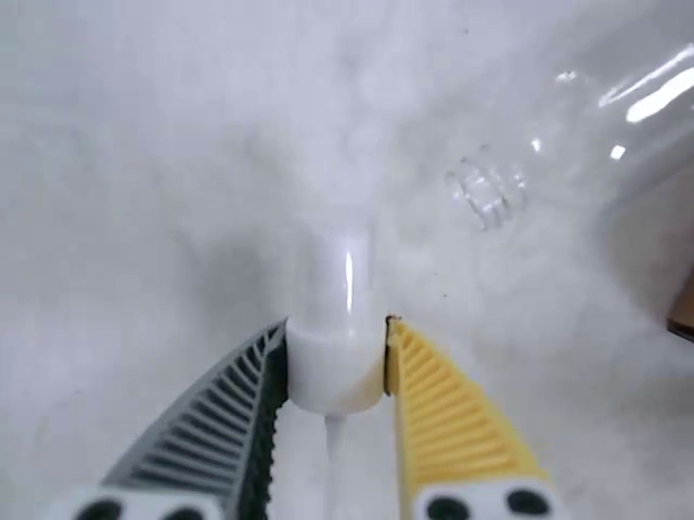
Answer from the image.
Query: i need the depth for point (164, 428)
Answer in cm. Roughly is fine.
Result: 9
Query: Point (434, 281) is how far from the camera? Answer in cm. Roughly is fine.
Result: 15
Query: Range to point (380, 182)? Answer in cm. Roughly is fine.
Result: 15
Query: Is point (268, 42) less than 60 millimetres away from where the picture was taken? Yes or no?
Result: No
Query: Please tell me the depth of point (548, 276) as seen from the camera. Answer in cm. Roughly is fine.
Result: 16
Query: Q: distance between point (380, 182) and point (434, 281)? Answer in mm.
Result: 35
